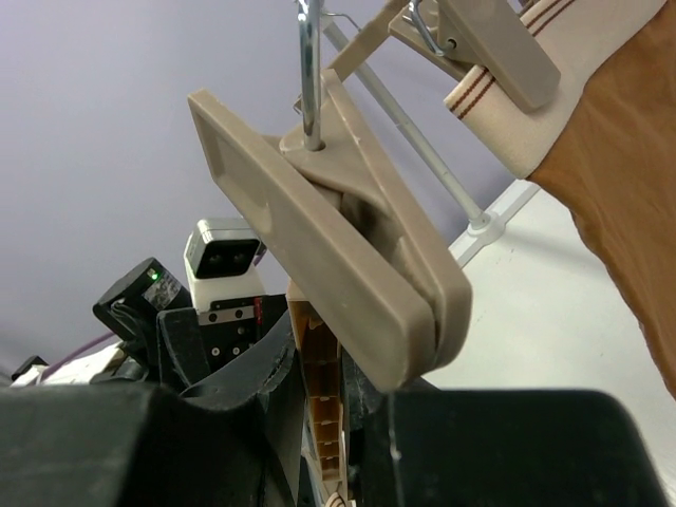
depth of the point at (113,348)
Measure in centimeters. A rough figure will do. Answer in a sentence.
The camera is separated from the point at (113,348) by 42 cm.
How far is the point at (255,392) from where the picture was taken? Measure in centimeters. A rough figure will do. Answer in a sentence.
Measured from the camera, the point at (255,392) is 7 cm away.
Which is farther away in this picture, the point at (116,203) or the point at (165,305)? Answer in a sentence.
Of the point at (116,203) and the point at (165,305), the more remote from the camera is the point at (116,203).
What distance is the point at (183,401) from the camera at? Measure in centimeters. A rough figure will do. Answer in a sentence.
The point at (183,401) is at a depth of 4 cm.
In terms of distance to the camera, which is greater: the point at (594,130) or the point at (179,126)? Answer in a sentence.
Of the point at (594,130) and the point at (179,126), the one farther from the camera is the point at (179,126).
